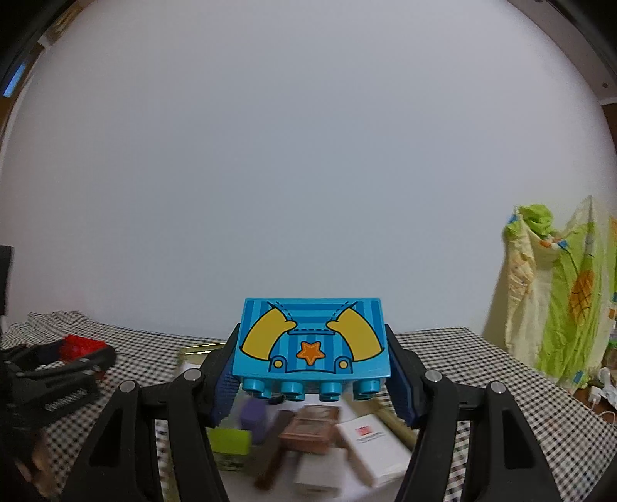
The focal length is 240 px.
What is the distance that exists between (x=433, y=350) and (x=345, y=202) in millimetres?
321

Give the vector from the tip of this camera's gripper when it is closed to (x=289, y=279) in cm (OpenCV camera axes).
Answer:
(-4.0, -0.8, 31.3)

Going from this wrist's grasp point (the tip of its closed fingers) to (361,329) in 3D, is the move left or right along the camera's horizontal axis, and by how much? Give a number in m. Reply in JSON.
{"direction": "right", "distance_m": 0.020}

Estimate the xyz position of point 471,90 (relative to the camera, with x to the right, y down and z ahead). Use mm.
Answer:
(403, -435, 373)

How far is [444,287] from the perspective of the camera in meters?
0.462

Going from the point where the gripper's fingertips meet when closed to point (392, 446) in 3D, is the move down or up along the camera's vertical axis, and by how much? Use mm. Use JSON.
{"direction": "down", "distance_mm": 123}

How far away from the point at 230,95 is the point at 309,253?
0.362 metres

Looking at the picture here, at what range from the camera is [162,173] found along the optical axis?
39.5cm

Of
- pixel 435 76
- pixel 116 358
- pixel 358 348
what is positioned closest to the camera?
pixel 358 348

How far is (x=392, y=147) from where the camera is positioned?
40.5 centimetres

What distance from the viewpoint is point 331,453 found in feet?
0.524

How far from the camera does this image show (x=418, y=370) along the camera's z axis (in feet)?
0.259

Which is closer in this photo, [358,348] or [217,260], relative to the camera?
[358,348]

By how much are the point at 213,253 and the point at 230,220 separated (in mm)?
71

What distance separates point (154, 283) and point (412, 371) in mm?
515

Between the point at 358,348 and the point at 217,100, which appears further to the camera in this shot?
the point at 217,100

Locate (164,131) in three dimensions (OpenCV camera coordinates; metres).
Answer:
(-0.309, -0.282, 0.376)

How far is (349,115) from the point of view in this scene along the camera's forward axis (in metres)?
0.390

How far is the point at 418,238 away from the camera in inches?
17.33

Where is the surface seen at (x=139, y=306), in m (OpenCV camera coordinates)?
(-0.395, 0.098, 0.439)

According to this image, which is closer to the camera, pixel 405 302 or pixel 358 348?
pixel 358 348

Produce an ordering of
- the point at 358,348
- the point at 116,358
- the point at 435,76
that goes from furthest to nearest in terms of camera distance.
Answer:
the point at 435,76 → the point at 116,358 → the point at 358,348

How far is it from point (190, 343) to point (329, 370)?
0.411 m

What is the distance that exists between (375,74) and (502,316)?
643 mm

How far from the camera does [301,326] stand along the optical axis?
0.316ft

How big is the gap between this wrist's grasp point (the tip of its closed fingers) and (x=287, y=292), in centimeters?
32.1

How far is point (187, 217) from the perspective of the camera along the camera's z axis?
1.359 feet
